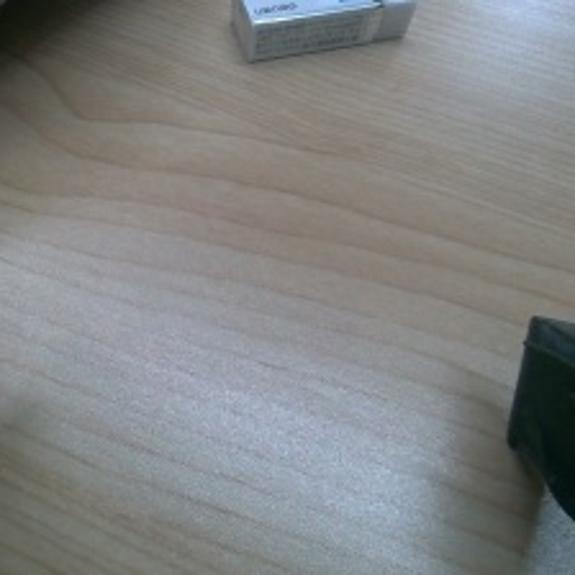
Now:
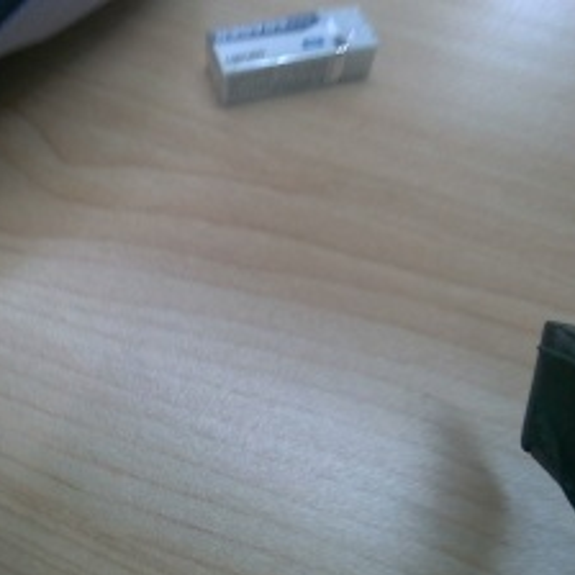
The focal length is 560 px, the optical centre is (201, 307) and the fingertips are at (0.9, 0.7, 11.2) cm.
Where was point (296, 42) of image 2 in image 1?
out of view
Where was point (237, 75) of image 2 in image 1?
[266, 27]
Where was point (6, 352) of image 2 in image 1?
[14, 317]
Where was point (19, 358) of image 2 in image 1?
[28, 323]
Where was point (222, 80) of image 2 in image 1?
[249, 33]
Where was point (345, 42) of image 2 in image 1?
out of view
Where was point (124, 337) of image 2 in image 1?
[143, 303]
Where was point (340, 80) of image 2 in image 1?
[375, 39]
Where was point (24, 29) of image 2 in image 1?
out of view
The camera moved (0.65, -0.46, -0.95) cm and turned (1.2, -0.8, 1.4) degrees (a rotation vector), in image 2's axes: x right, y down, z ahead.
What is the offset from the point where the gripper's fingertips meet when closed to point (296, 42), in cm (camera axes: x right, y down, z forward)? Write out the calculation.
In image 1: out of view, so can't triangulate
Depth: about 14.7 cm
Right of the camera = (x - centre x) * depth / focal length = (296 - 201) * 14.7 / 560 = 2.5 cm
Down from the camera = (y - centre y) * depth / focal length = (42 - 307) * 14.7 / 560 = -7.0 cm
From the fingertips = (right, down, depth) - fingertips = (2.5, -7.0, 14.7) - (0.9, 0.7, 11.2) = (1.6, -7.7, 3.5) cm
Between the fingers? no
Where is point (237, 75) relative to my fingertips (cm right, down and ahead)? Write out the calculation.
In image 1: (266, 27)
Lens distortion: small
With the camera's turn undone = (266, 27) rotated by (-1.2, 0.8, -1.4) degrees = (267, 39)
Parallax in y = 39 - 75 = -36 px
Pixels from centre = 39 - 307 = -268 px
Depth = (focal length * move down - pixels from centre * move ahead) / parallax = (560 * (-0.46) - (-268) * (-0.95)) / (-36) = (-257.6 - 254.6) / (-36) = -512.2 / (-36) = 14.2 cm
Right of the camera = (x - centre x) * depth / focal length = (237 - 201) * 14.2 / 560 = 0.9 cm
Down from the camera = (y - centre y) * depth / focal length = (75 - 307) * 14.2 / 560 = -5.9 cm
From the fingertips = (right, down, depth) - fingertips = (0.9, -5.9, 14.2) - (0.9, 0.7, 11.2) = (0.0, -6.6, 3.0) cm
Between the fingers? no
